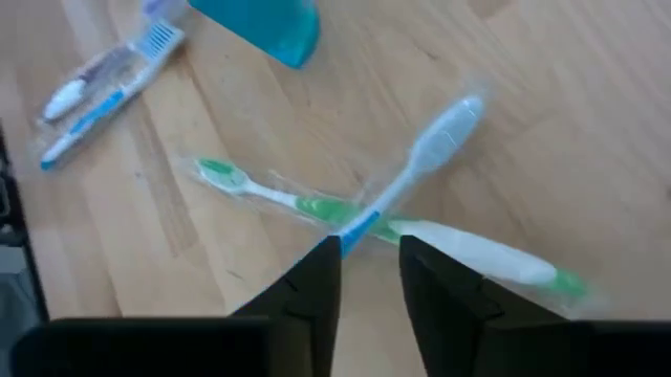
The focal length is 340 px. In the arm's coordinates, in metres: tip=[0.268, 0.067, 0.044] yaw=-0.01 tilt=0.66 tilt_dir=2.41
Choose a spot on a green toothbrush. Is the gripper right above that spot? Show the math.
Green toothbrush: pixel (314, 205)
Going straight down, the gripper lands at: (411, 237)
Error right in the image ≈ -0.047 m
Error up in the image ≈ 0.015 m
Image right, in the arm's axes = (cos(yaw), sin(yaw)) = (cos(-0.01), sin(-0.01)) = (1.000, -0.010)
Image up, in the arm's axes = (-sin(yaw), cos(yaw)) = (0.010, 1.000)
Move = error right · image right + error up · image up = -0.047 · (1.000, -0.010) + 0.015 · (0.010, 1.000) = (-0.047, 0.015) m
Target = tip + move = (0.268, 0.067) + (-0.047, 0.015) = (0.221, 0.082) m
Length of the move = √((-0.047)² + 0.015²) = 0.049 m
Lined up (within 0.02 m)? 0.049 ≥ 0.02, so no
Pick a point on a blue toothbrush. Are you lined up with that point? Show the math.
Blue toothbrush: pixel (404, 187)
Going straight down, the gripper lands at: (411, 237)
Error right in the image ≈ -0.002 m
Error up in the image ≈ 0.022 m
Image right, in the arm's axes = (cos(yaw), sin(yaw)) = (cos(-0.01), sin(-0.01)) = (1.000, -0.010)
Image up, in the arm's axes = (-sin(yaw), cos(yaw)) = (0.010, 1.000)
Move = error right · image right + error up · image up = -0.002 · (1.000, -0.010) + 0.022 · (0.010, 1.000) = (-0.002, 0.022) m
Target = tip + move = (0.268, 0.067) + (-0.002, 0.022) = (0.266, 0.089) m
Length of the move = √((-0.002)² + 0.022²) = 0.022 m
Lined up (within 0.02 m)? 0.022 ≥ 0.02, so no
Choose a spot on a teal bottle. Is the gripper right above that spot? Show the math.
Teal bottle: pixel (257, 25)
Going straight down, the gripper lands at: (411, 237)
Error right in the image ≈ -0.051 m
Error up in the image ≈ 0.088 m
Image right, in the arm's axes = (cos(yaw), sin(yaw)) = (cos(-0.01), sin(-0.01)) = (1.000, -0.010)
Image up, in the arm's axes = (-sin(yaw), cos(yaw)) = (0.010, 1.000)
Move = error right · image right + error up · image up = -0.051 · (1.000, -0.010) + 0.088 · (0.010, 1.000) = (-0.050, 0.089) m
Target = tip + move = (0.268, 0.067) + (-0.050, 0.089) = (0.218, 0.156) m
Length of the move = √((-0.050)² + 0.089²) = 0.102 m
Lined up (within 0.02 m)? 0.102 ≥ 0.02, so no
